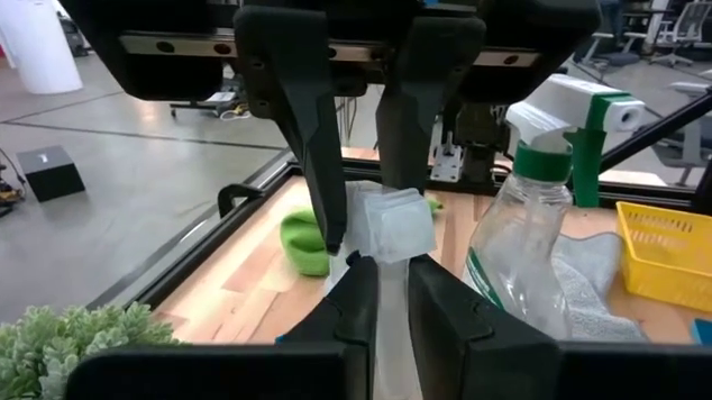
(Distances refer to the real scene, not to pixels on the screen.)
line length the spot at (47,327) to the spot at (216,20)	219 mm.
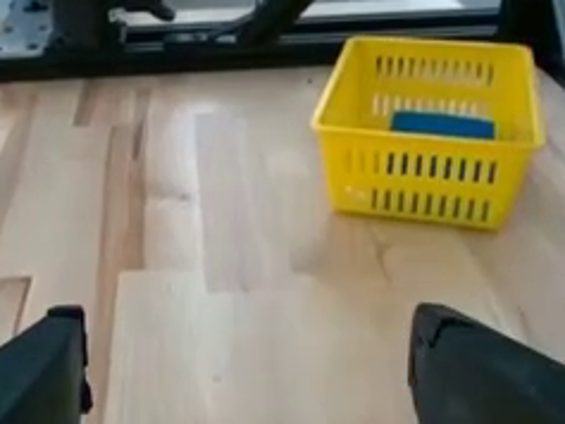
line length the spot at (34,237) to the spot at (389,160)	195 mm.
